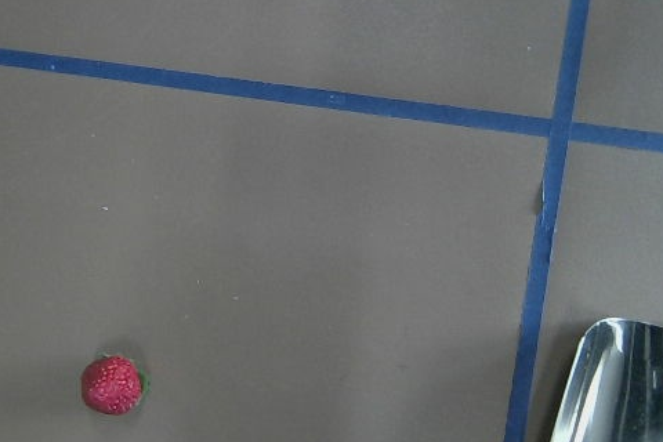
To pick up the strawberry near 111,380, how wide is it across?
My estimate is 0.031 m.

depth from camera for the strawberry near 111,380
Approximately 0.334 m.

